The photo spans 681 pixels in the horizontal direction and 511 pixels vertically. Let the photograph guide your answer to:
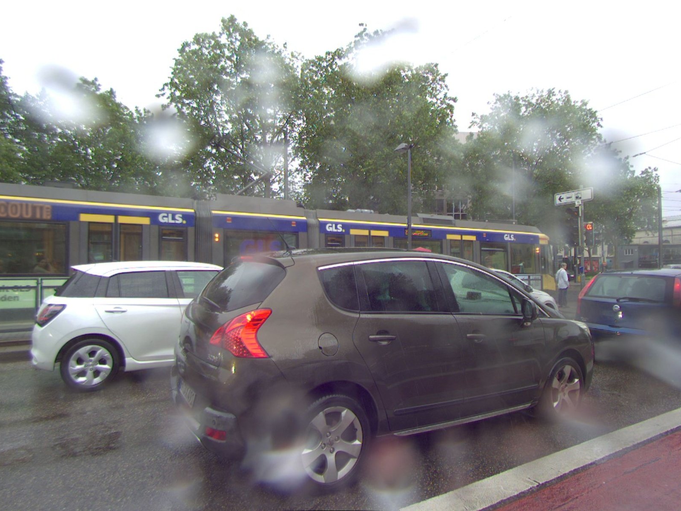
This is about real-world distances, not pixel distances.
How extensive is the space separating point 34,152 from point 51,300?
149 ft

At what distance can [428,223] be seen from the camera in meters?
15.6

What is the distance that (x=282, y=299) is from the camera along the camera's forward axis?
2678 millimetres

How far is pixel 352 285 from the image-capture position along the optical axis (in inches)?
113

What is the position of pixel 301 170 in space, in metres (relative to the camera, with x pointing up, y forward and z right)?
(7.73, 39.94, -3.71)

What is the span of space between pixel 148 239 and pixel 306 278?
360 inches

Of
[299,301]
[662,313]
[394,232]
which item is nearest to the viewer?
[299,301]

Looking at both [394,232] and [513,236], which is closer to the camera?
[394,232]

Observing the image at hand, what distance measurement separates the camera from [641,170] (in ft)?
227

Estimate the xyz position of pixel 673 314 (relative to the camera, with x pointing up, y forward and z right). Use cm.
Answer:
(-77, 576, 453)

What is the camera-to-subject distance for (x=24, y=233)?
30.7 ft

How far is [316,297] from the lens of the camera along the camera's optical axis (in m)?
2.84

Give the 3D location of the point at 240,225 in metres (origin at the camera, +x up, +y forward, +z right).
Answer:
(0.81, 11.89, -2.85)

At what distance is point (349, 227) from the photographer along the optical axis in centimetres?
1383

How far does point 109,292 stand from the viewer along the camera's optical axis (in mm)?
5111

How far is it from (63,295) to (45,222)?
19.6ft

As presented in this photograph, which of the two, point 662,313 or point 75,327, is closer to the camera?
point 75,327

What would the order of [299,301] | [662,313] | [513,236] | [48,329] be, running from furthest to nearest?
[513,236]
[662,313]
[48,329]
[299,301]

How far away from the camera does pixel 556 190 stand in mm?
16811

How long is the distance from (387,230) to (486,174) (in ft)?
121

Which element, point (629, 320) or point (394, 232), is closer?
point (629, 320)

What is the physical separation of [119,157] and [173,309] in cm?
5270

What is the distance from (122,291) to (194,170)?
28.9m
